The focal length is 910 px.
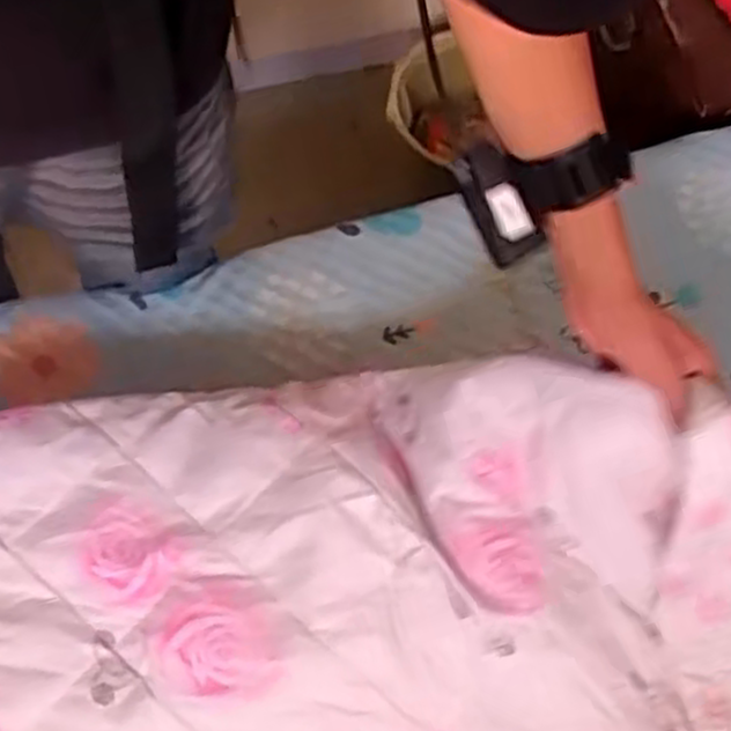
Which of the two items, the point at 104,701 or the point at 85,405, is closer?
the point at 104,701

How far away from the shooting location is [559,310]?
2.617ft

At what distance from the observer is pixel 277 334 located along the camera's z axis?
82.6 cm

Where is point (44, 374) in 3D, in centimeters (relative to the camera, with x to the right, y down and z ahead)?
(-28.2, 0.8, 81.0)

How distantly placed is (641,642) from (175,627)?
0.33 metres

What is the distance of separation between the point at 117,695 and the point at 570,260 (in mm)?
412

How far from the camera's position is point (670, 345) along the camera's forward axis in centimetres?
56.9

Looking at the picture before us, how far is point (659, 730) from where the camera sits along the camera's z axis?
0.62 m

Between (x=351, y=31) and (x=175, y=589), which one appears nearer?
(x=175, y=589)

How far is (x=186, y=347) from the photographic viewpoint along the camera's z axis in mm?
831

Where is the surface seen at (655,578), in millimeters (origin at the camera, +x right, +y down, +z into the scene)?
(203, 149, 625)

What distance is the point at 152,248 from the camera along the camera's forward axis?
0.67 metres

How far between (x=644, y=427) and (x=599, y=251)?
0.12 metres

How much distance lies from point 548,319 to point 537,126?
1.005 ft

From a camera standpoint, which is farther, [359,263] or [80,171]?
[359,263]

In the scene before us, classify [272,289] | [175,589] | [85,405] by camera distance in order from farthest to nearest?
[272,289], [85,405], [175,589]

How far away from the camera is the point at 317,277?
2.770ft

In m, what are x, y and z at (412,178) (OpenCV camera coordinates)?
(0.077, -0.304, 1.489)

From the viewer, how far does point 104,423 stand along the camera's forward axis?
67.9 centimetres

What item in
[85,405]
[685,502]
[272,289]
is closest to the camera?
[685,502]

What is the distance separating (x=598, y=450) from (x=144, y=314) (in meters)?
0.44

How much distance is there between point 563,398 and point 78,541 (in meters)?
0.35

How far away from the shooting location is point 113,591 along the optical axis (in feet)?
2.05
